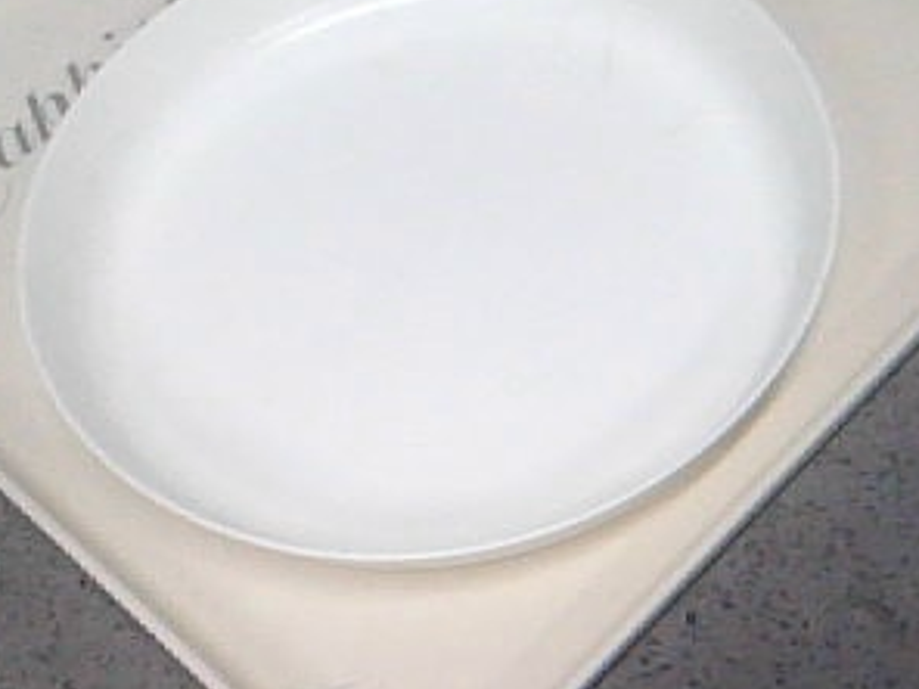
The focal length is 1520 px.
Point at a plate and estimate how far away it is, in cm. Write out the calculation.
Pixel: (433, 231)
Endpoints: (23, 235), (833, 235)
Apparent size = 833 - 23 = 810 px
Real size ≈ 18.4 cm
Distance from the camera = focal length · real size / apparent size = 1520 · 18.4 / 810 = 34.5 cm
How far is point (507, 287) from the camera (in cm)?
34.9
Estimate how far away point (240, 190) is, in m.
0.370
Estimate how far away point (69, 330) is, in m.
0.343
